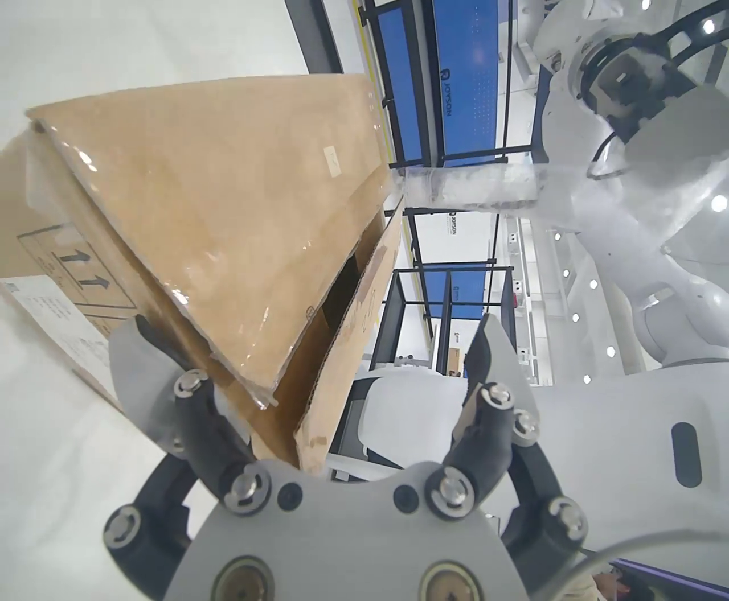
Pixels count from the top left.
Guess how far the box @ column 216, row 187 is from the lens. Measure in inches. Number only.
4.0
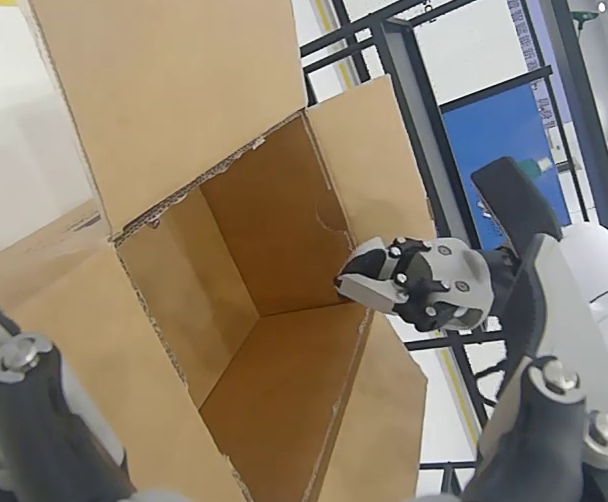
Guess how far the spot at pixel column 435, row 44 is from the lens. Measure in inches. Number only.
112.0
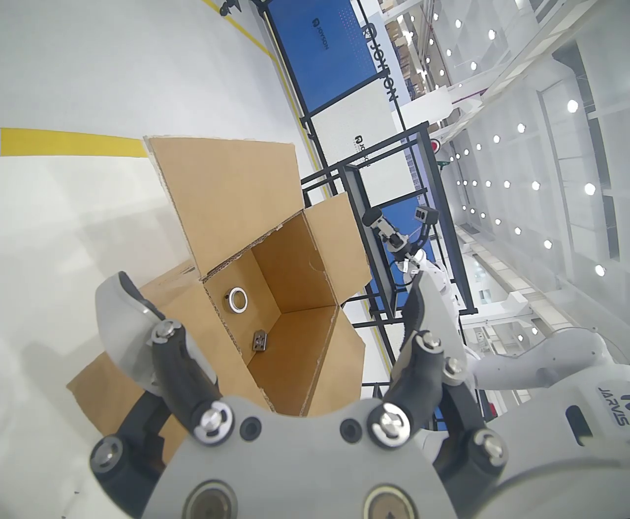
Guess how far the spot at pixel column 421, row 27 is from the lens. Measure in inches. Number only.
151.6
